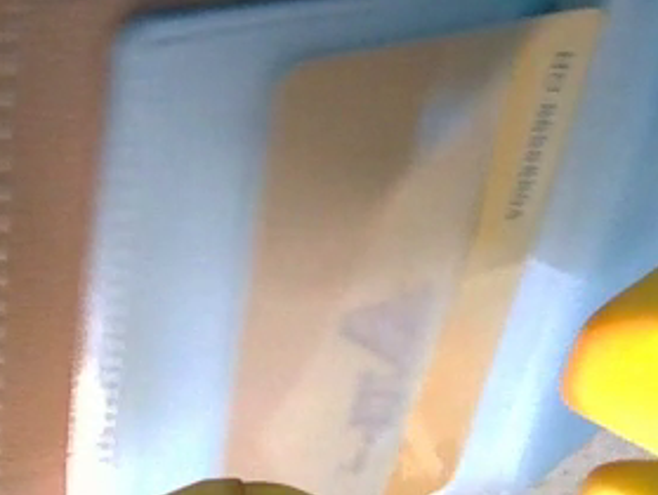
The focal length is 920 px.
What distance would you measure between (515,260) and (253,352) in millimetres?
51

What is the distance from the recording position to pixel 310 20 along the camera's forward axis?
94 mm

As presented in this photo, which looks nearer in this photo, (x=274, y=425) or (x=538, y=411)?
(x=274, y=425)

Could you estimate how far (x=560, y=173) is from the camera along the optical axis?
14.2 centimetres

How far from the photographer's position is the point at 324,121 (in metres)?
0.102

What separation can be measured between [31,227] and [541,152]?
78 millimetres

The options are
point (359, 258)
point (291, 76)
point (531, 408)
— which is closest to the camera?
point (291, 76)

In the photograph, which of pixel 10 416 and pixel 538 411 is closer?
pixel 10 416

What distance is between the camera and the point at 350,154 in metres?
0.107

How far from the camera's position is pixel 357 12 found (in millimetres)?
98

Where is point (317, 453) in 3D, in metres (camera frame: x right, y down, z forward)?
(-0.002, 0.029, 0.131)

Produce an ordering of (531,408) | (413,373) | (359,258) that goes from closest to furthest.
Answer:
(359,258)
(413,373)
(531,408)

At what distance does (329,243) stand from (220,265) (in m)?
0.016

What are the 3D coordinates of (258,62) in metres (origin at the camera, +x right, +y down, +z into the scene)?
(-0.007, -0.019, 0.091)

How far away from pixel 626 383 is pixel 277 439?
0.150 feet

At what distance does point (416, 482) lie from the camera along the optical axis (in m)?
0.155

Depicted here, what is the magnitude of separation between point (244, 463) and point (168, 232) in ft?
0.130

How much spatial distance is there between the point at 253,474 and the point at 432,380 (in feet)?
0.112

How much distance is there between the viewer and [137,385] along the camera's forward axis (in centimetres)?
10.3

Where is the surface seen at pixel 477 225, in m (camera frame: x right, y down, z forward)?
(0.021, -0.003, 0.132)

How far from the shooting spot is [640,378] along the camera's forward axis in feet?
0.403

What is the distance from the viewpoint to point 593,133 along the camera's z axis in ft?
0.461

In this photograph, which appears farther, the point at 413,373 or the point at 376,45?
the point at 413,373
